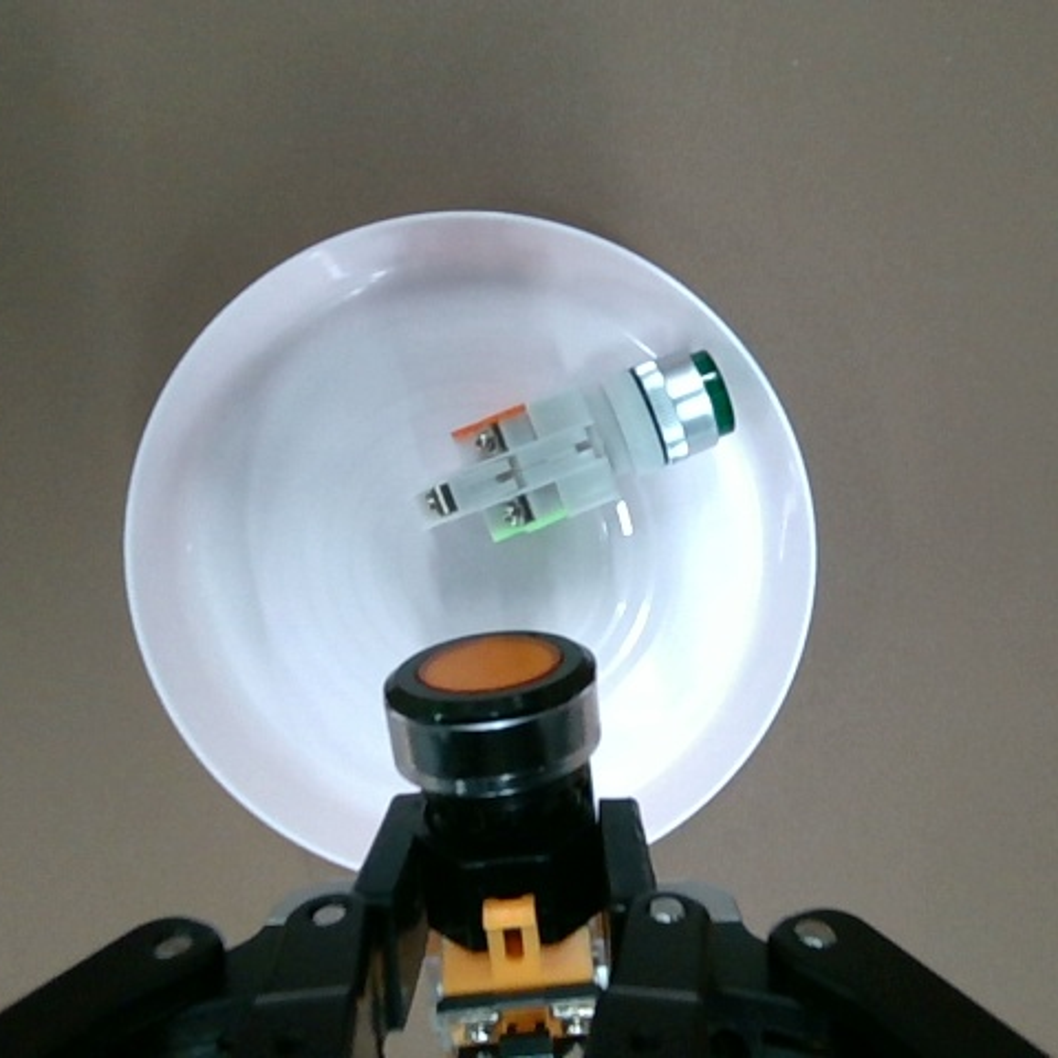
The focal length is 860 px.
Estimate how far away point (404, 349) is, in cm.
23.4
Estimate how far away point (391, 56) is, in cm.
22.4
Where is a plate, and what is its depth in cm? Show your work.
Pixel: (289, 574)
Endpoints: (127, 565), (810, 501)
Span in the image = √((810 − 127)² + (565 − 501)²) = 686 px
Physical span ≈ 18.2 cm
Distance = focal length × physical span / span in the image = 860 × 18.2 / 686 = 22.8 cm
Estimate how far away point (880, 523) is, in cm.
24.7
